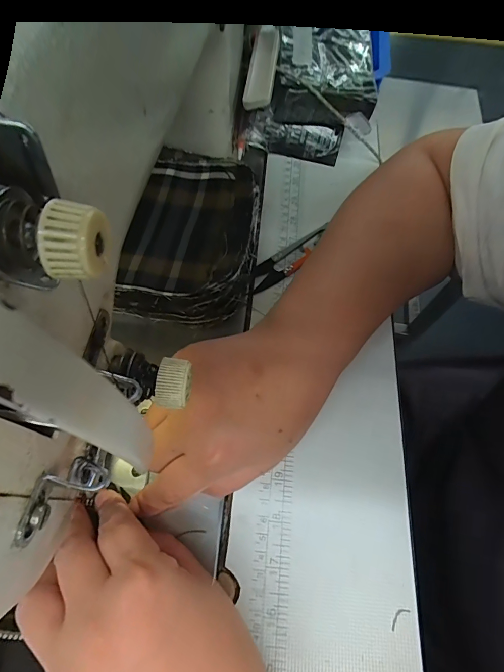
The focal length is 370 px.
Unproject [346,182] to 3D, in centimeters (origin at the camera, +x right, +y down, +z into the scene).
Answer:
(9.5, -15.4, 37.2)

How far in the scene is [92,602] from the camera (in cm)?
16.0

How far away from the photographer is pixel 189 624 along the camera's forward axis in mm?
165

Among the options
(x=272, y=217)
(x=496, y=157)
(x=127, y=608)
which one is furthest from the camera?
(x=272, y=217)

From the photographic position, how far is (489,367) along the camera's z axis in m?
0.475

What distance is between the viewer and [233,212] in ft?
0.891

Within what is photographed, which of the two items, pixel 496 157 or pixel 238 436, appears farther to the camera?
pixel 496 157

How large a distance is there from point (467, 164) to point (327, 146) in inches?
5.55

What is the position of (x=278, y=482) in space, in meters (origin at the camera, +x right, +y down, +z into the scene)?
(0.018, 0.099, 0.251)

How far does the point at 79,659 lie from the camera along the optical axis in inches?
5.93

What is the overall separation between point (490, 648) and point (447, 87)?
0.890 m

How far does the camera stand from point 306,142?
1.180ft

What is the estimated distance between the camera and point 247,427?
0.638 ft

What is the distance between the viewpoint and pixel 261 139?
0.357 meters

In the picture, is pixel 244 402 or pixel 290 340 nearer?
pixel 244 402

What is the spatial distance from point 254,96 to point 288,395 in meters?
0.247

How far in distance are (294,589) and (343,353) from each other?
0.480ft

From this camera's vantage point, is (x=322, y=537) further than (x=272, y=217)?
No

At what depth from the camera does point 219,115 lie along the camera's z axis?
0.294 metres

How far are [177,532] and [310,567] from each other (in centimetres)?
8.6

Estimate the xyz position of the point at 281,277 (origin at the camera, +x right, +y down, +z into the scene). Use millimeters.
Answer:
(25, -50, 316)

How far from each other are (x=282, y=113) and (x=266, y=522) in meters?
0.336

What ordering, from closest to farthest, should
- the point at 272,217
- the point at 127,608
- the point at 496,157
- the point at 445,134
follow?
the point at 127,608
the point at 496,157
the point at 445,134
the point at 272,217
